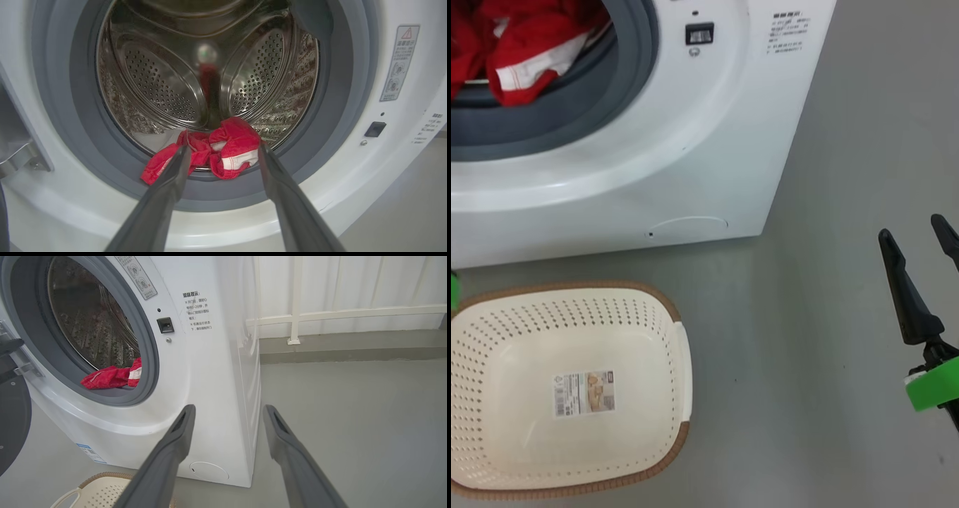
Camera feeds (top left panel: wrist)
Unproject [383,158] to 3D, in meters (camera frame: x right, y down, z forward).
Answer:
(0.223, 0.049, 0.229)

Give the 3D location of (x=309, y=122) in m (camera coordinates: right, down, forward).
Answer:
(0.126, 0.000, 0.248)

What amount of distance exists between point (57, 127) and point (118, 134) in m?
0.078

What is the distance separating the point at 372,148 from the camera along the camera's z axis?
0.760ft

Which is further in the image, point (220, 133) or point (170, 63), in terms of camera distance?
point (170, 63)

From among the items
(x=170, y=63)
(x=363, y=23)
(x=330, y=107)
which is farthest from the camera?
(x=170, y=63)

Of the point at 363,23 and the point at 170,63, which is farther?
the point at 170,63

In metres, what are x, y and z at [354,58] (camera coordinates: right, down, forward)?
(0.126, -0.062, 0.160)

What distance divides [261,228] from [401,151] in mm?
238

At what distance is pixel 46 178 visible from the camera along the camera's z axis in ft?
0.625

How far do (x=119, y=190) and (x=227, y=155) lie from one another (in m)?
0.162

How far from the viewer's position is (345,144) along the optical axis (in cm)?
22.4

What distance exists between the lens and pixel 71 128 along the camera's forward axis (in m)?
0.163

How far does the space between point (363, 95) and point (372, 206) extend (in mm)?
230

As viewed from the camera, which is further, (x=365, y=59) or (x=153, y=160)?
(x=153, y=160)

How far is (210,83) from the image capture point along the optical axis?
52.2 centimetres

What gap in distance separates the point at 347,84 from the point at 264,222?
25.1 centimetres

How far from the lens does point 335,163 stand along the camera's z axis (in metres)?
0.241

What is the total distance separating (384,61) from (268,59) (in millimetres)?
348

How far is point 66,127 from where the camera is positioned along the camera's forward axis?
0.529ft

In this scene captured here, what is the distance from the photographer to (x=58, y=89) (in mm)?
142

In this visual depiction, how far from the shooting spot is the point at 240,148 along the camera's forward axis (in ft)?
0.969

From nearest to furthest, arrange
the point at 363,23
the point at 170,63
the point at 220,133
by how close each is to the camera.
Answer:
1. the point at 363,23
2. the point at 220,133
3. the point at 170,63
